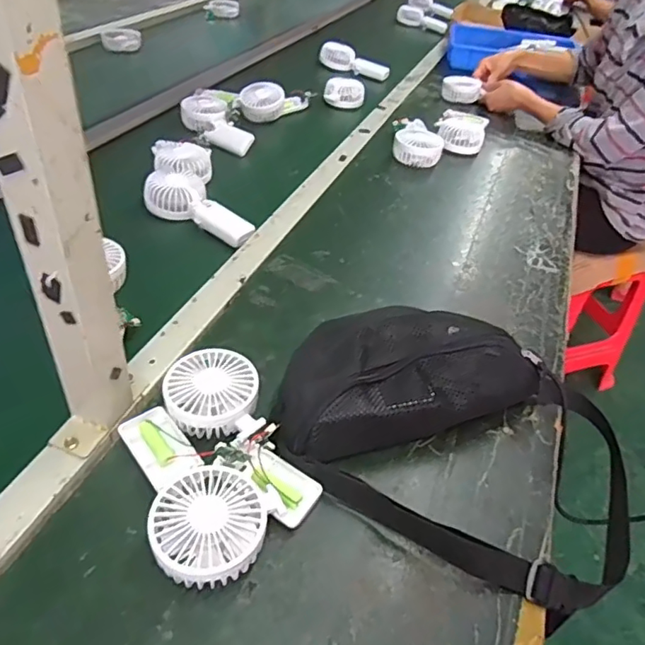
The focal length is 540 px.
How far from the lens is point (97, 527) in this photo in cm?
44.0

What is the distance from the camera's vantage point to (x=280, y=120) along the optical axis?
3.658 feet

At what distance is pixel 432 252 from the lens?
0.781 m

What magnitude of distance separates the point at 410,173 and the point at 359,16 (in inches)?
44.29

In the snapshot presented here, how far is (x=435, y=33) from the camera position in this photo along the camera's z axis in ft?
5.691

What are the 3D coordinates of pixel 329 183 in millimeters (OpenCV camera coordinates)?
(12, -225, 871)

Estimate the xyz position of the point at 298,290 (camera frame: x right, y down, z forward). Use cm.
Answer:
(-3.0, -4.1, 68.6)

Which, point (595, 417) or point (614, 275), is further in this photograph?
point (614, 275)

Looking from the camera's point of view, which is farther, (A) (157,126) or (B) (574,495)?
(B) (574,495)

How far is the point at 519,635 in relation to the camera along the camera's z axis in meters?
0.405

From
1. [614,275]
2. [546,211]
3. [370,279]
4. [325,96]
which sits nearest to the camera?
[370,279]

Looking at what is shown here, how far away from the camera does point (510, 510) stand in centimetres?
48.2

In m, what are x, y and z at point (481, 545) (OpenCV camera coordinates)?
(0.131, 0.184, 0.443)

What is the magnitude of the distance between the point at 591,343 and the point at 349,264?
111.6 cm

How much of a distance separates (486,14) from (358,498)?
1.941 meters

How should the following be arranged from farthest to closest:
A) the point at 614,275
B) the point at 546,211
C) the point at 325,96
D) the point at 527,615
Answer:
the point at 614,275
the point at 325,96
the point at 546,211
the point at 527,615

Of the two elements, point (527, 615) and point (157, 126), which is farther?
point (157, 126)

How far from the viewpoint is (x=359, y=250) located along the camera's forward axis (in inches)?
30.16

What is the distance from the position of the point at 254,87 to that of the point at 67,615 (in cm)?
94.9

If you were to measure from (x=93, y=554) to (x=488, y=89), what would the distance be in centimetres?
120.0

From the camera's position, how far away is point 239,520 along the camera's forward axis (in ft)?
1.360

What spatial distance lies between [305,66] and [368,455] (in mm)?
1150

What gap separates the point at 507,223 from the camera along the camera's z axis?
33.70 inches
